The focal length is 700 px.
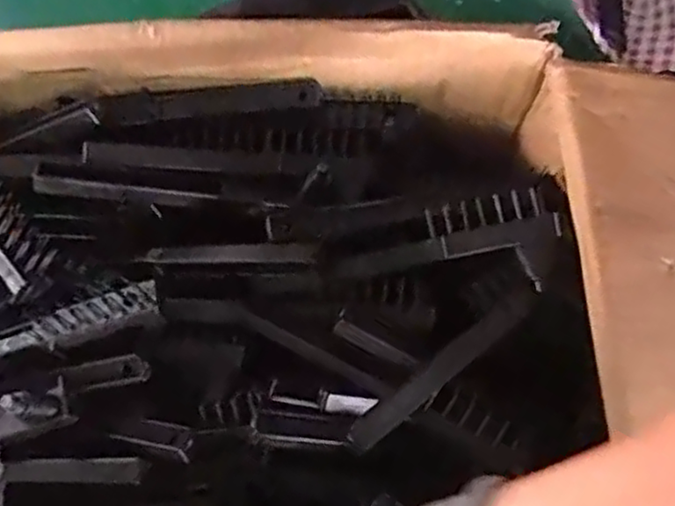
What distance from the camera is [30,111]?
483 millimetres

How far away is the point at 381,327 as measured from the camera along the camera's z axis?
390 millimetres

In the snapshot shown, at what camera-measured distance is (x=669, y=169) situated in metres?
0.377

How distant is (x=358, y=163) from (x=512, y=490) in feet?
0.830

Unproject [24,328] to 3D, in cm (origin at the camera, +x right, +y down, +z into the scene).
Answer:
(-17.8, 4.3, 39.8)

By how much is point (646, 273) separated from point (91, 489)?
32.3 cm

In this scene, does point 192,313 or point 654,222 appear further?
point 192,313

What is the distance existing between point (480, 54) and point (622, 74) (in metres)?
0.077

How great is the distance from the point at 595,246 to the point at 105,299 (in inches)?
10.48

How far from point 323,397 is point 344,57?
0.665ft

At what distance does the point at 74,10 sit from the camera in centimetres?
74.8

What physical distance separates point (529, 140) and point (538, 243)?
0.086 metres

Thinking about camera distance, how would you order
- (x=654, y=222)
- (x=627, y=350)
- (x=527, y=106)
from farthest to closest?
(x=527, y=106)
(x=654, y=222)
(x=627, y=350)

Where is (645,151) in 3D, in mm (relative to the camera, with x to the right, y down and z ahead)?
(164, -54, 374)

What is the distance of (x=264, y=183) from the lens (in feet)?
1.453

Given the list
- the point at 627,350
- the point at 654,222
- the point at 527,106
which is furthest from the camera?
the point at 527,106

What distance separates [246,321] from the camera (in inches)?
17.14

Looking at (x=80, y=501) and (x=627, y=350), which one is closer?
(x=627, y=350)

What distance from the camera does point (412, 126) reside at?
0.468 metres

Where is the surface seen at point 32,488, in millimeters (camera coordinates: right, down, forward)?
(-169, 131, 388)

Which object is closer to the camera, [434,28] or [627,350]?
[627,350]

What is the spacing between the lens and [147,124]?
466 millimetres

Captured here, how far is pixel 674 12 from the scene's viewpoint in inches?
15.97
